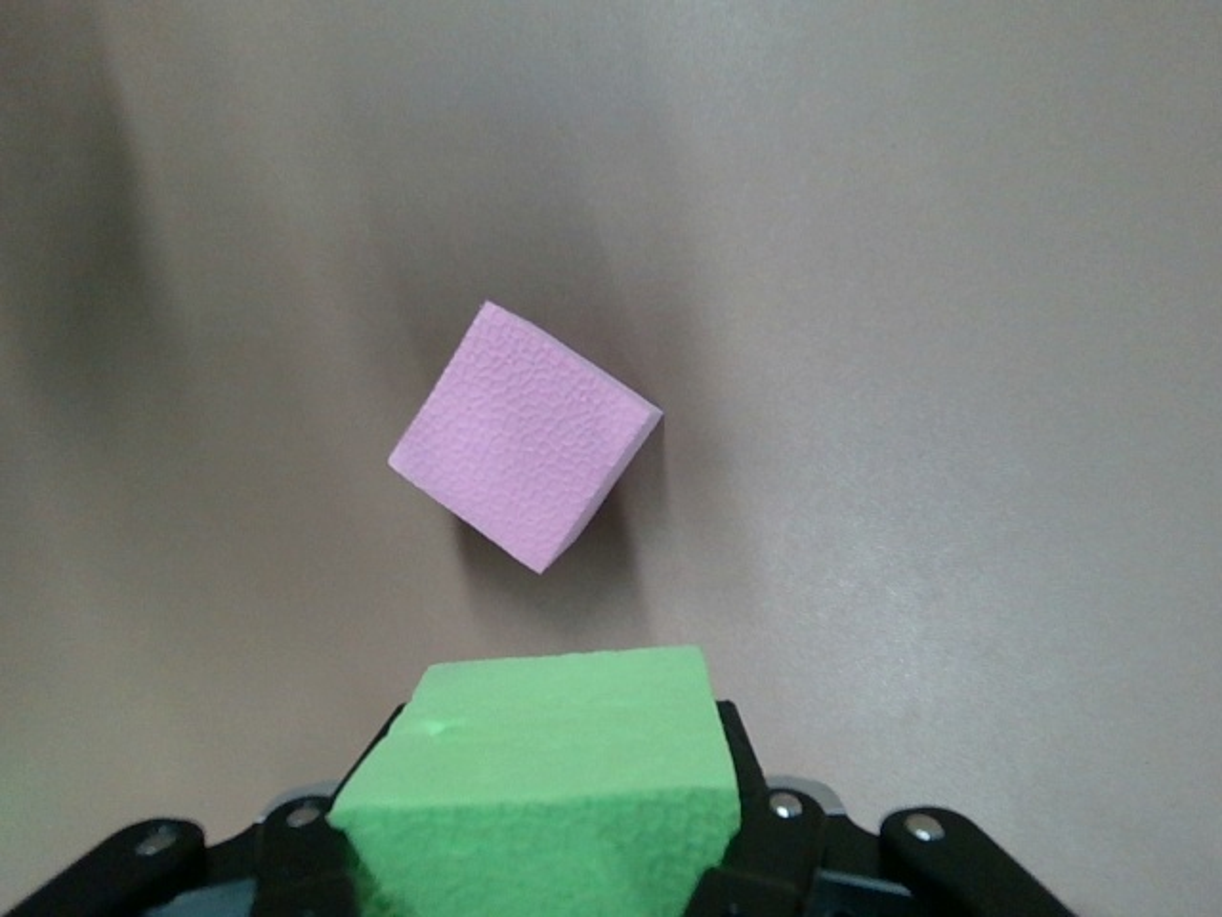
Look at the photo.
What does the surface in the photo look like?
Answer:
It is a plain, smooth, greyish-beige surface with some soft shadows.
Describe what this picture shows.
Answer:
A black gripper holds a green block at the bottom of the view, while a pink block sits on a plain greyish surface in front of it.
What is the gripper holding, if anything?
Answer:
A green block
width of the pink block at 526,434? A rough figure will do. Tell me briefly.
Answer:
Width-wise, the pink block at 526,434 comes in at 6cm.
